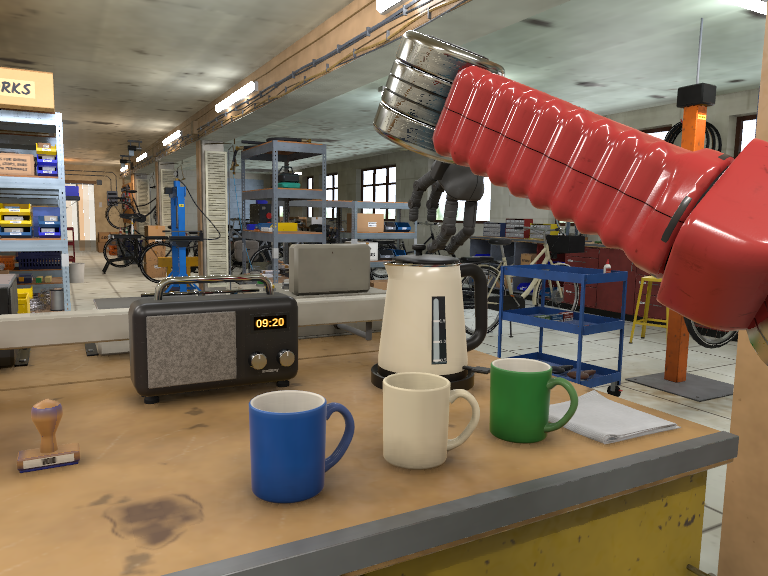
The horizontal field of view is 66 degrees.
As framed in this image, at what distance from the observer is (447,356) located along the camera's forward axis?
0.977 metres

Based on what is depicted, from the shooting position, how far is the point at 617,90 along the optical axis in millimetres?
6498

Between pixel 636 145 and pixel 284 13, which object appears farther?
pixel 284 13

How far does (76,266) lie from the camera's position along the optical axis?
1001.7cm

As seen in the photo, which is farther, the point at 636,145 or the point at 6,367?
the point at 6,367

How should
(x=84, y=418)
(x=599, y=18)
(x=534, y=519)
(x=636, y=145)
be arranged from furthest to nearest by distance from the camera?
(x=599, y=18), (x=84, y=418), (x=534, y=519), (x=636, y=145)

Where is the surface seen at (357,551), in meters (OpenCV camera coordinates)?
(-0.024, 0.237, 0.536)

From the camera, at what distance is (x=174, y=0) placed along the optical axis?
3.977 metres

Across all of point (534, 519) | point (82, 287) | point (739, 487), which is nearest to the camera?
point (534, 519)

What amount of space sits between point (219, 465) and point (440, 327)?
1.389ft

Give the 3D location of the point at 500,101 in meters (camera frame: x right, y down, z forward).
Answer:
(0.090, -0.143, 0.458)

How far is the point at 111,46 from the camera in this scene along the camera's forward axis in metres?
5.102

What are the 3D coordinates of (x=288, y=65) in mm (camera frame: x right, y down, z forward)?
(-806, -1878, 5033)

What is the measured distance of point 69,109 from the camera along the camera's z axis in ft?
27.120

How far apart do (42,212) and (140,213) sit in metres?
12.264

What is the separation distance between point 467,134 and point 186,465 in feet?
1.593

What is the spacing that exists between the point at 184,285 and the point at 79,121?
348.5 centimetres

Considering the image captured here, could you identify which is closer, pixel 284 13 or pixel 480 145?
pixel 480 145

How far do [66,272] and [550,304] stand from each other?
238.60 inches

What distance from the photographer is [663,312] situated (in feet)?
21.773

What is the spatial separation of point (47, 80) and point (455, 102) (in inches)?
156.10

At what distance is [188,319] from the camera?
90.2cm

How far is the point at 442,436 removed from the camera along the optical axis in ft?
2.256
